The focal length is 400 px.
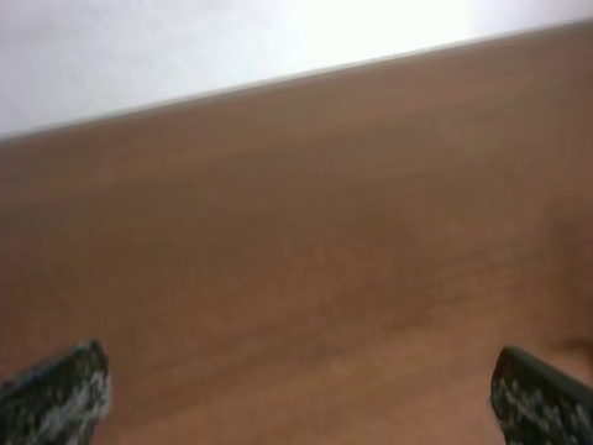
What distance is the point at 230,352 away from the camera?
1.053 ft

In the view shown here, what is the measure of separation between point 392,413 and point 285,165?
0.290 m

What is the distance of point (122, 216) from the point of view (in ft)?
1.414

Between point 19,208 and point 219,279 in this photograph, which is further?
point 19,208

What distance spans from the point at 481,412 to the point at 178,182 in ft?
1.215

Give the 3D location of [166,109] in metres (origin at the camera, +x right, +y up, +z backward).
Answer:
(-0.182, 0.158, -0.566)

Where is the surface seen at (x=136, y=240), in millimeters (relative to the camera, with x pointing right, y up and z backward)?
(-161, -18, -408)

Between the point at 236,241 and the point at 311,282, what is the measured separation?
0.293 ft

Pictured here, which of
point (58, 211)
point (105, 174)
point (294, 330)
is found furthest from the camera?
point (105, 174)

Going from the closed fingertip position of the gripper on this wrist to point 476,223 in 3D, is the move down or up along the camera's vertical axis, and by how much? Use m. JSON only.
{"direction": "up", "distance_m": 0.033}

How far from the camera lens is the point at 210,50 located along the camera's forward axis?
21.36 inches

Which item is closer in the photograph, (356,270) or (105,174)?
(356,270)

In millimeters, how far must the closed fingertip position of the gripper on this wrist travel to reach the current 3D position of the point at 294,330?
242

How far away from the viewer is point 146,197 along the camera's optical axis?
0.450 meters

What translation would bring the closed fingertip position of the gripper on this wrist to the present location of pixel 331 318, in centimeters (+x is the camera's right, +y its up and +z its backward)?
(2.8, -4.6, -24.1)

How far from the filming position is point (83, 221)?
1.406 ft

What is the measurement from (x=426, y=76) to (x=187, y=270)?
45.1 centimetres

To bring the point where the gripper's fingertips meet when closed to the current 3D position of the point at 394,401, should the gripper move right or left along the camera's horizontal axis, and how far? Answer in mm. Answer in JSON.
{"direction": "right", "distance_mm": 70}

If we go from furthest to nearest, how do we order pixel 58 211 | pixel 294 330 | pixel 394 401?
pixel 58 211 → pixel 294 330 → pixel 394 401

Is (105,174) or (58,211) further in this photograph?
(105,174)

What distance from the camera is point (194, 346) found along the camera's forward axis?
32.6 cm

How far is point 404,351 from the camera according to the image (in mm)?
313

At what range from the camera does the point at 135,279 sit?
375mm

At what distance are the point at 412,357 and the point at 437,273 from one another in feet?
0.283

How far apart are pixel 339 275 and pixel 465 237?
0.429 ft

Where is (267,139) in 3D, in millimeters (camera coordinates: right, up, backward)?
(-36, 105, -508)

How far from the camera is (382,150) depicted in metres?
0.481
